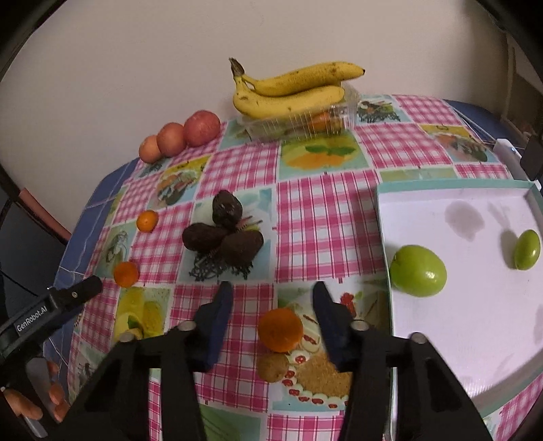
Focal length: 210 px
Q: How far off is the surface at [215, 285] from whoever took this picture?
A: approximately 8.2 inches
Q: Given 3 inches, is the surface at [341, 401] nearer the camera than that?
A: no
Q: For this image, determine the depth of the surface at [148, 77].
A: approximately 12.6 inches
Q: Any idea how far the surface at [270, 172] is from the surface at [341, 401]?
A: approximately 10.4 inches
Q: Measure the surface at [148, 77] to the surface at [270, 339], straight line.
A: approximately 21.9 inches
